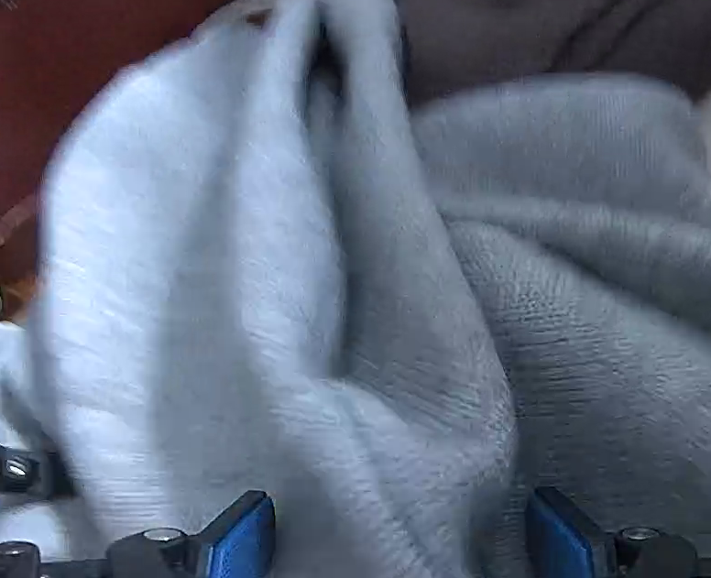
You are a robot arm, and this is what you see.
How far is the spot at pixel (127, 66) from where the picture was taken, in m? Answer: Around 0.552 m.
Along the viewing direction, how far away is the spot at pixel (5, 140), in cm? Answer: Around 54.5 cm.
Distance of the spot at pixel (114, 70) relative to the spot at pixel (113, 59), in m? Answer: Around 0.011 m.
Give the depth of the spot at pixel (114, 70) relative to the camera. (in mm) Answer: Around 551 mm.
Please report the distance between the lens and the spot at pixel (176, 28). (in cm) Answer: Around 55.1 cm.
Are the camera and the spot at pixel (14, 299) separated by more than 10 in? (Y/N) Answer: Y.
